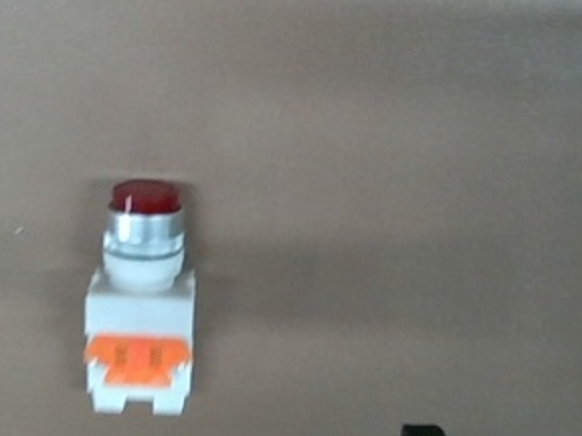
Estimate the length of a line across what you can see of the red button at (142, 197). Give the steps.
True size ≈ 2.3 cm
Endpoints: (112, 197), (178, 197)
Apparent size = 178 − 112 = 66 px
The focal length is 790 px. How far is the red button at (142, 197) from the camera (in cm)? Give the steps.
Depth = focal length × true size ÷ apparent size = 790 × 2.3 ÷ 66 = 27.5 cm
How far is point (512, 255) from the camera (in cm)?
29.9
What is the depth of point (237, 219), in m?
0.291
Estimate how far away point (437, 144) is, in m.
0.287
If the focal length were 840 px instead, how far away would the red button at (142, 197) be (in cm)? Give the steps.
Depth = focal length × true size ÷ apparent size = 840 × 2.3 ÷ 66 = 29.3 cm
